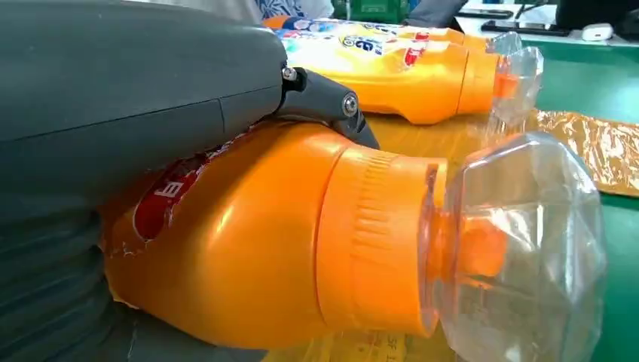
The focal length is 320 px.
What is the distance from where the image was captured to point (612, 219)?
196 mm

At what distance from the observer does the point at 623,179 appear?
218mm

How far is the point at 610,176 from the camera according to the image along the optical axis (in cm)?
22.1

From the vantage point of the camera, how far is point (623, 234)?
0.186 m

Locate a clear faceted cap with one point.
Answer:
(521, 248)
